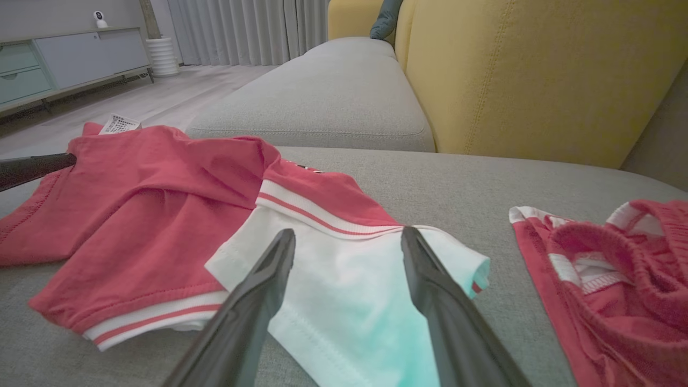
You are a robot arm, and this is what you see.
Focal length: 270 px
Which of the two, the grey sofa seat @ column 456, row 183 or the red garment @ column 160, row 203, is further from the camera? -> The grey sofa seat
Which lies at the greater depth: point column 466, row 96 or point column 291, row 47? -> Point column 291, row 47
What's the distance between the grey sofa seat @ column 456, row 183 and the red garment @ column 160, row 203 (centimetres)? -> Roughly 26.2 centimeters
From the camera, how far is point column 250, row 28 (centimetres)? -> Roughly 321.0 centimeters
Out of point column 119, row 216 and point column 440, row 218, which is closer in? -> Point column 119, row 216
